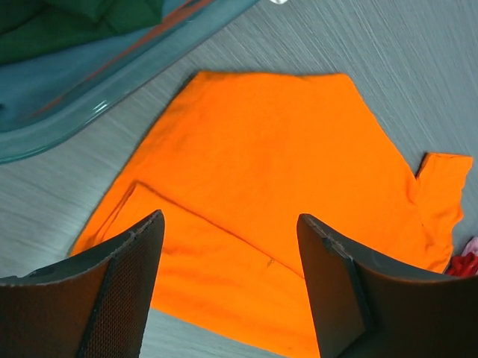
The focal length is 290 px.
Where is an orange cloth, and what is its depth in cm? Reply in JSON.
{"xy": [251, 151], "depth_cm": 29.9}
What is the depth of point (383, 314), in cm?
6.5
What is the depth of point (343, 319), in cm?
8.8
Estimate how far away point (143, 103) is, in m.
0.24
